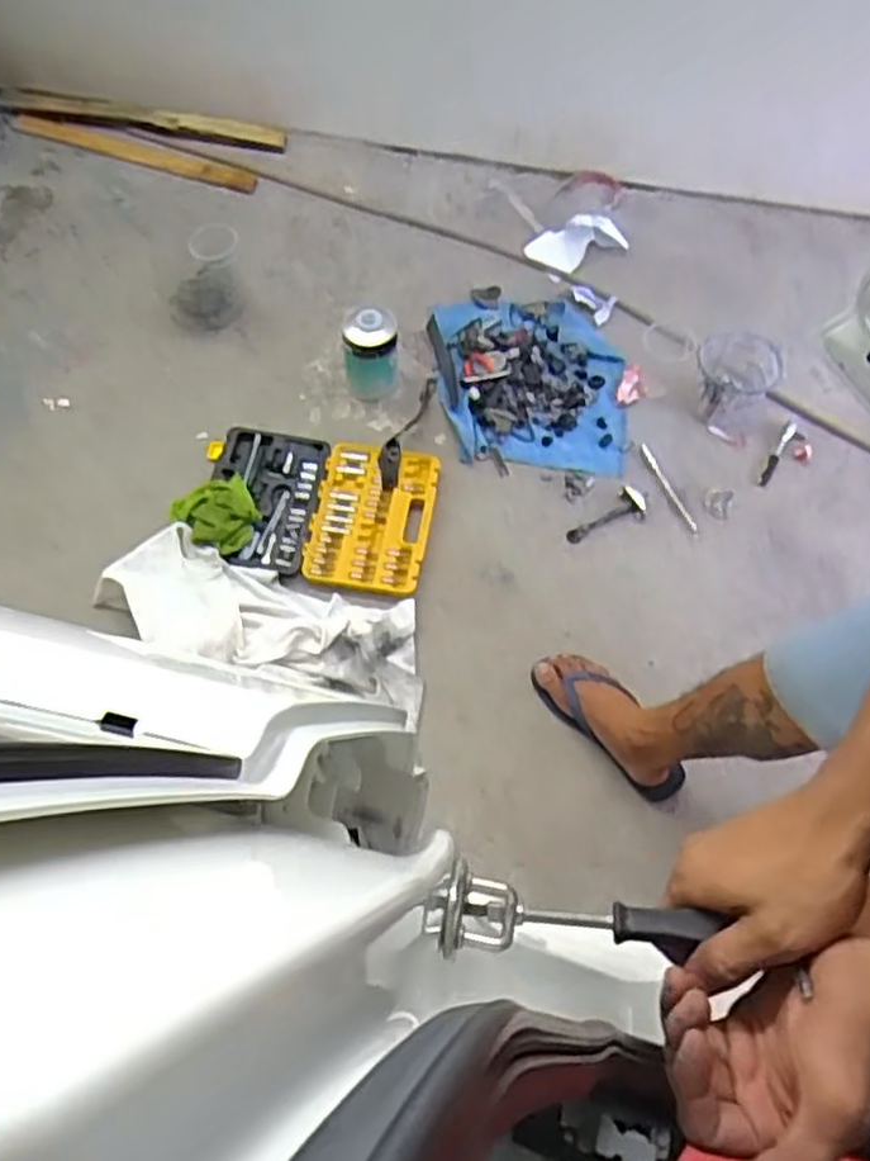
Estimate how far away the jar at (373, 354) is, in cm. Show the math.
Edge pixels: (369, 306), (371, 402)
Real size across the view ≈ 17.4 cm
Size in pixels = √((371 - 369)² + (402 - 306)²) = 96 px
Focal length ≈ 850 px
Distance from the camera = focal length · real size / size in pixels = 850 · 17.4 / 96 = 154.1 cm
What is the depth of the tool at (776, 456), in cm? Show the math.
Edge pixels: (799, 431), (757, 482)
Real size across the view ≈ 11.6 cm
Size in pixels = √((799 - 757)² + (482 - 431)²) = 66 px
Distance from the camera = focal length · real size / size in pixels = 850 · 11.6 / 66 = 149.4 cm
